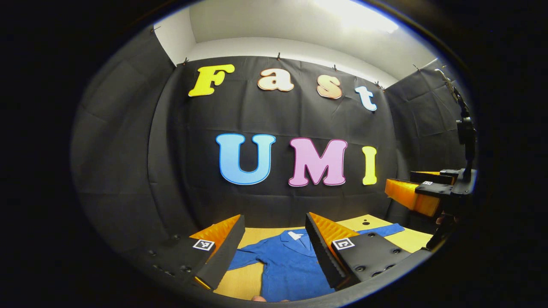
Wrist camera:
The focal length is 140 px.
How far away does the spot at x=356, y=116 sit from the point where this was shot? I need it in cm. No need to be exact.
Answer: I'd say 84 centimetres.
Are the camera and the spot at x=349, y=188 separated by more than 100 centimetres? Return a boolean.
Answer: false
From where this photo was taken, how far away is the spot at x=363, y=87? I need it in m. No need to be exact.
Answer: Around 0.88 metres.
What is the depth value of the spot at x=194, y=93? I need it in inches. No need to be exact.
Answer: It's roughly 29 inches from the lens.
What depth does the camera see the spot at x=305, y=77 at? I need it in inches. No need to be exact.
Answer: Estimated at 33 inches.
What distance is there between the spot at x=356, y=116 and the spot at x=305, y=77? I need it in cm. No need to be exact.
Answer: Around 50 centimetres.
